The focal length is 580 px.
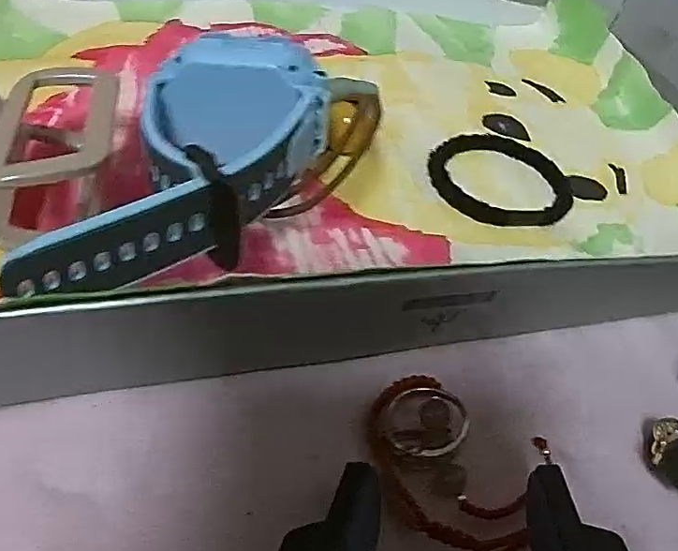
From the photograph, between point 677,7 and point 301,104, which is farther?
point 677,7

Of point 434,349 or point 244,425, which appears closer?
point 244,425

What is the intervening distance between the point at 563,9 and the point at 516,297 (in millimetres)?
275

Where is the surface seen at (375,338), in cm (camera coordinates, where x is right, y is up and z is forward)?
(0.9, -1.5, 13.9)

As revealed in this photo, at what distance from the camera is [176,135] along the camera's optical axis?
0.473ft

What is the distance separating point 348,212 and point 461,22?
21.4 cm

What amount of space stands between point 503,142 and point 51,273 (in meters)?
0.178

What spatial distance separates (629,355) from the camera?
16.5 cm

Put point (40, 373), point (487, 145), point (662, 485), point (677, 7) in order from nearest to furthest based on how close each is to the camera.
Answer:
1. point (40, 373)
2. point (662, 485)
3. point (487, 145)
4. point (677, 7)

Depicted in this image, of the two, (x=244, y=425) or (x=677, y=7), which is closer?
(x=244, y=425)

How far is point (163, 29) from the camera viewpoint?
256mm

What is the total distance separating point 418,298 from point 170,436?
0.211ft

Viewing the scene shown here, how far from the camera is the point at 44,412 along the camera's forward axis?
0.401 feet

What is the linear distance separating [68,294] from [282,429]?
0.191ft

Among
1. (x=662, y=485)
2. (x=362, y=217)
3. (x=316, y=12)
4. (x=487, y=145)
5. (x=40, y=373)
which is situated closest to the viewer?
(x=40, y=373)

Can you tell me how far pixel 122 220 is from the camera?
112 mm

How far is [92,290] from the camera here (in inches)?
4.52

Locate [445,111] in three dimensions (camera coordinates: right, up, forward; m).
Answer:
(0.044, 0.071, 0.239)

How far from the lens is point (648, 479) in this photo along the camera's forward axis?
0.444 feet

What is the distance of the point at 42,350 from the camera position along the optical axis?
0.108 m

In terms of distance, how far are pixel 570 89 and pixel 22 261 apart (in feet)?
0.938

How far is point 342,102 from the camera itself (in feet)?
0.640

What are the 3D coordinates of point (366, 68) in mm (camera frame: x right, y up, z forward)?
(10, 95, 254)
